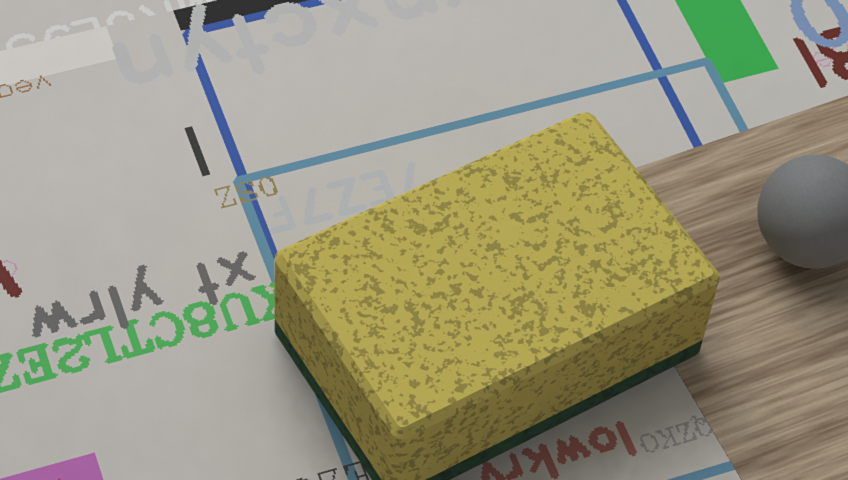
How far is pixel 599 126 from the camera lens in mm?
645

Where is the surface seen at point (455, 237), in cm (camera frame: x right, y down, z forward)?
(0.8, -0.1, 62.1)

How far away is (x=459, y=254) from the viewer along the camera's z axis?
618 millimetres

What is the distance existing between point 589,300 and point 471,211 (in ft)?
0.132

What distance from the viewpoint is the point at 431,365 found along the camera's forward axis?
599 mm

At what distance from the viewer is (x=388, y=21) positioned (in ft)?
2.332

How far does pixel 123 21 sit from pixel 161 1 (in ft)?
0.044

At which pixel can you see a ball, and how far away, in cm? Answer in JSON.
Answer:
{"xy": [806, 211], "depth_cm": 64.4}

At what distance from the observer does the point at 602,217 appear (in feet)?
2.058

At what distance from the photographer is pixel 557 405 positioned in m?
0.623

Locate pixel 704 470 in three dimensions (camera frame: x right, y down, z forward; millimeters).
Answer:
(73, 60, 629)

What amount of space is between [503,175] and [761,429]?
96 mm

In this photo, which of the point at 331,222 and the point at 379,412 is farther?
the point at 331,222

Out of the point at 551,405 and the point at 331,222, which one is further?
the point at 331,222

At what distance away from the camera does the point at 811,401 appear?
64.2 cm

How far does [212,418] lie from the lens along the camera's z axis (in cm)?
63.0
